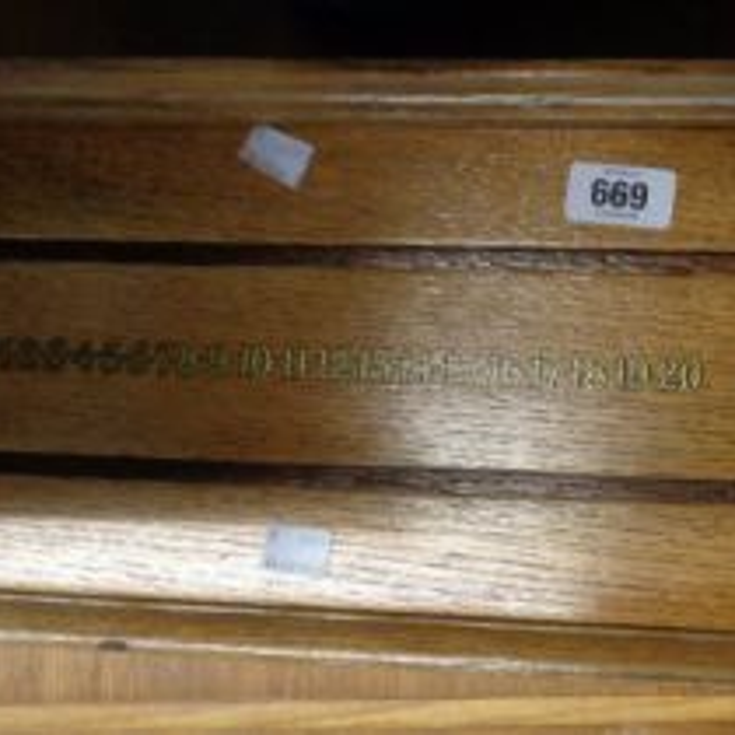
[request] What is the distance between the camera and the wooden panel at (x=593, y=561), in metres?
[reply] 0.986 metres
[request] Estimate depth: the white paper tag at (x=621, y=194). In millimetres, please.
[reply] 997 millimetres
